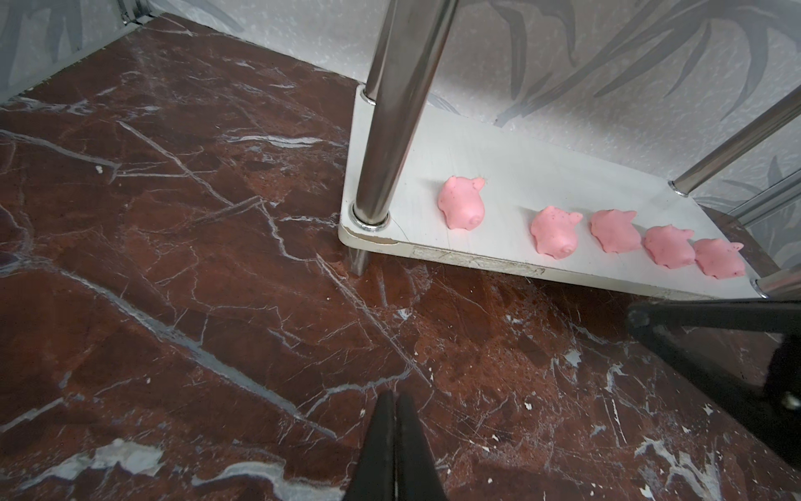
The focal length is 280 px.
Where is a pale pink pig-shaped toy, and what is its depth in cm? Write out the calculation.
Pixel: (460, 202)
Edges: (461, 177), (461, 228)
Apparent span = 228 - 177 = 51 px
Real span ≈ 3.8 cm
Distance from the camera = focal length × real span / apparent span = 280 × 3.8 / 51 = 20.9 cm
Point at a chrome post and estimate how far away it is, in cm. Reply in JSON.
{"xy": [421, 19], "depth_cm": 11.1}
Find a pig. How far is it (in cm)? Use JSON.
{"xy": [719, 259], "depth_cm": 29.4}
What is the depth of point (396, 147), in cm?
15.2
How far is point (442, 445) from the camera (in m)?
0.20
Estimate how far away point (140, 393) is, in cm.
16.7
